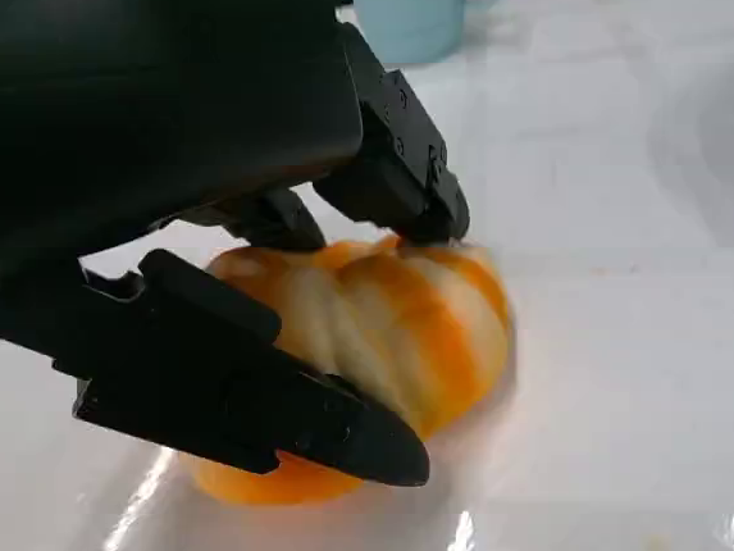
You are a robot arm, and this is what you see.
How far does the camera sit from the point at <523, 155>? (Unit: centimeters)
around 23.6 centimeters
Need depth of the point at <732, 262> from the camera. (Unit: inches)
around 6.4 inches
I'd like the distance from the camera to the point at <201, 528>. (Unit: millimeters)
around 141 millimeters
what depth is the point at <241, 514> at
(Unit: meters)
around 0.142 meters
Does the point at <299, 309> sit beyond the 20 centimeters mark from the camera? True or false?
false
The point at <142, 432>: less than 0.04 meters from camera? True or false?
false
